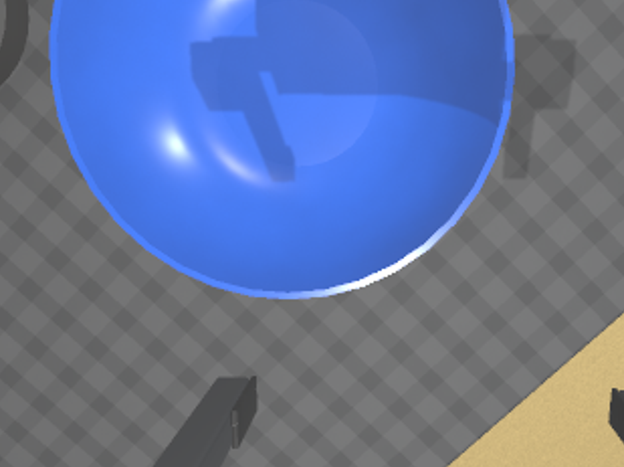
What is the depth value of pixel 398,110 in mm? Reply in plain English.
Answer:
The picture puts pixel 398,110 at a depth of 269 millimeters.
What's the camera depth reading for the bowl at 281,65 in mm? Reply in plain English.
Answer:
The estimated depth of the bowl at 281,65 from the camera is 274 millimeters.
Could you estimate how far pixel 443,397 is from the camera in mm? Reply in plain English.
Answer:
The camera sees pixel 443,397 at a depth of 296 millimeters.
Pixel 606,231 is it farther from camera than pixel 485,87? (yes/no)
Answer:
yes
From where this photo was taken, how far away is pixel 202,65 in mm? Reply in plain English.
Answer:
The distance from the camera to pixel 202,65 is 277 millimeters.
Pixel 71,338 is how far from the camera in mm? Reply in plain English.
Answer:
As far as I can tell, pixel 71,338 is 314 millimeters from the camera.
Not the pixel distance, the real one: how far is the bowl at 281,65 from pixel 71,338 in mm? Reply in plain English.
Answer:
Measured in 3D, the distance from the bowl at 281,65 to pixel 71,338 is 182 millimeters.
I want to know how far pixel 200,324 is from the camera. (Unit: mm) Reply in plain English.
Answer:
The range from the camera to pixel 200,324 is 305 millimeters.
